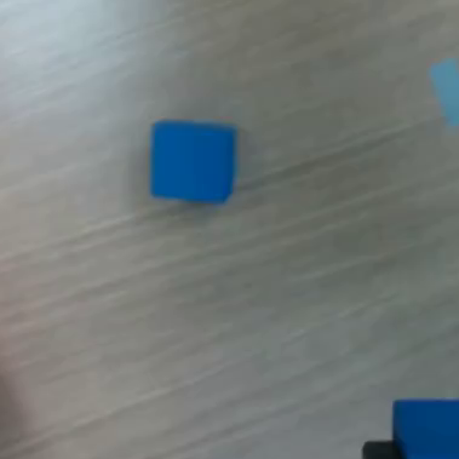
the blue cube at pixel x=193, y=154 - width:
0.028 meters
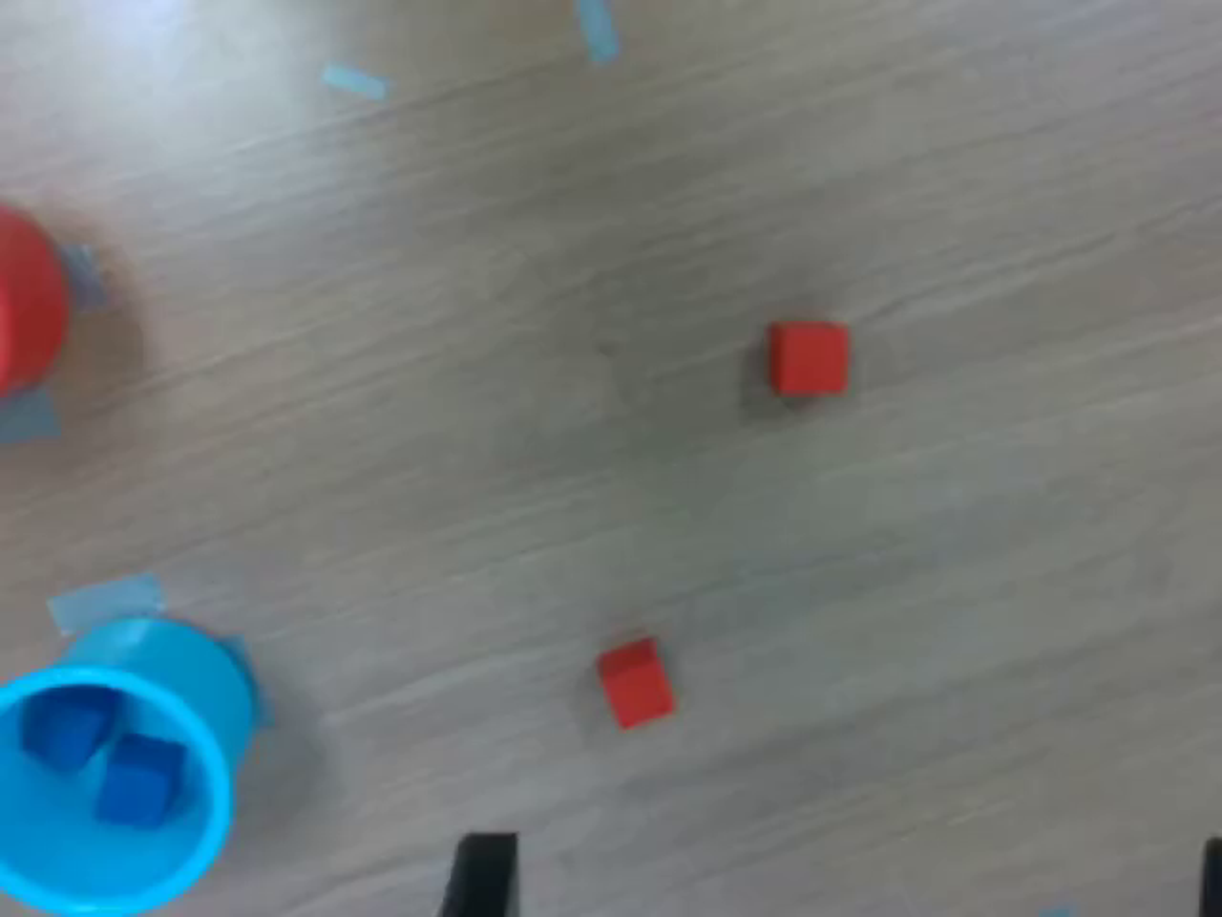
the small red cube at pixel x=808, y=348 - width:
0.029 meters
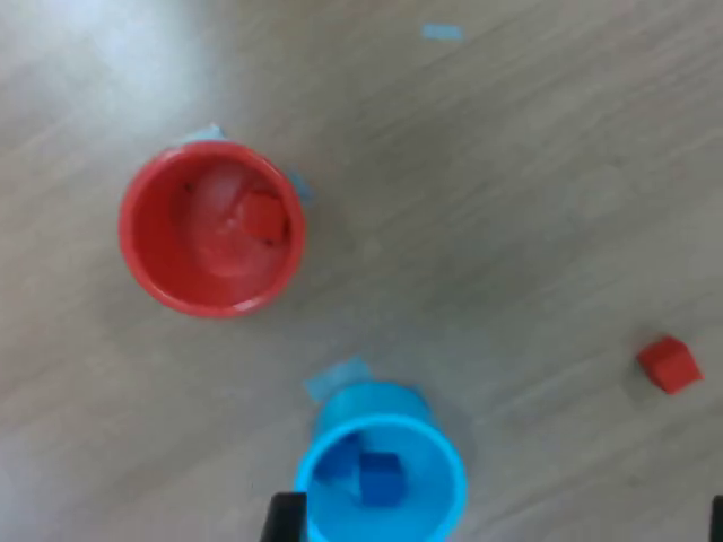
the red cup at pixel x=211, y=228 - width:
0.095 meters
